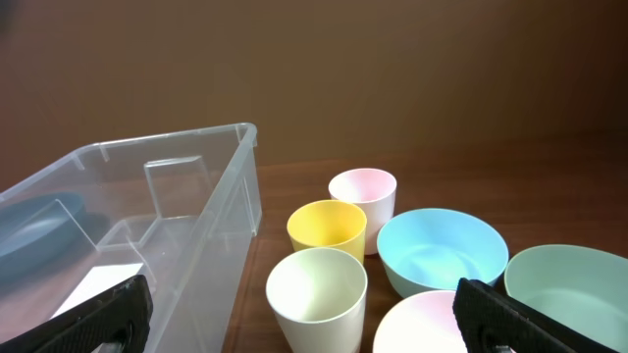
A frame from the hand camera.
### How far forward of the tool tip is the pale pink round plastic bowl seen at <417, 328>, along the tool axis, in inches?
About 4.4 inches.

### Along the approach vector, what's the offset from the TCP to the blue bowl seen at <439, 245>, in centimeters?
22.6 centimeters in the pointing direction.

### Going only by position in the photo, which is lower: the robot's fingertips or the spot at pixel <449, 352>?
The spot at pixel <449, 352> is lower in the photo.

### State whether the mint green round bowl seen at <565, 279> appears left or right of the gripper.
I'm going with right.

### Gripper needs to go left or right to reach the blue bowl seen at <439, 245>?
Right!

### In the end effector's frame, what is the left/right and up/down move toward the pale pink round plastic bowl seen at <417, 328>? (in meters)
It's 0.086 meters to the right and 0.150 meters down in the gripper's frame.

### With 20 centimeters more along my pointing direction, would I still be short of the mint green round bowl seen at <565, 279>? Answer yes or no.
no

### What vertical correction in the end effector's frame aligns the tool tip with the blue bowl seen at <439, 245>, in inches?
The up/down move of the end effector in its own frame that lines it up with the blue bowl seen at <439, 245> is 6.0 inches down.

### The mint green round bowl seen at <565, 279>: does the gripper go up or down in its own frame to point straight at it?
In gripper coordinates, pointing straight at the mint green round bowl seen at <565, 279> requires the gripper to move down.

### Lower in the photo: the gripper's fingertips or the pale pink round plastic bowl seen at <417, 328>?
The pale pink round plastic bowl seen at <417, 328> is lower in the photo.

